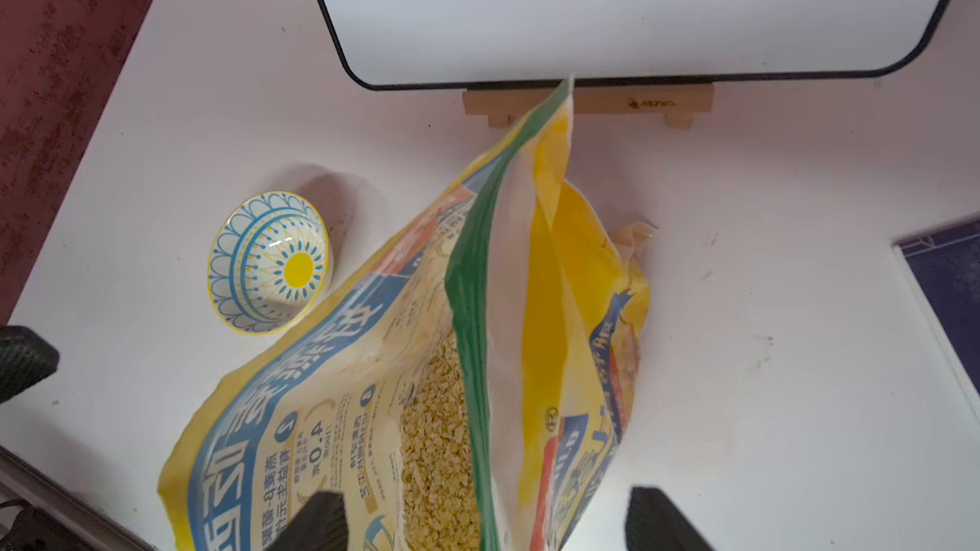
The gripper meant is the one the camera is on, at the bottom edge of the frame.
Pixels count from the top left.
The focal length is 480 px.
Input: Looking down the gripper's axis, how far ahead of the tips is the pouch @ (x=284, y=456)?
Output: 7.1 cm
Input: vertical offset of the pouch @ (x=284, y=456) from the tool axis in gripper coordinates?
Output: 6.5 cm down
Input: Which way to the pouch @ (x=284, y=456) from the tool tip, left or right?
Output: left
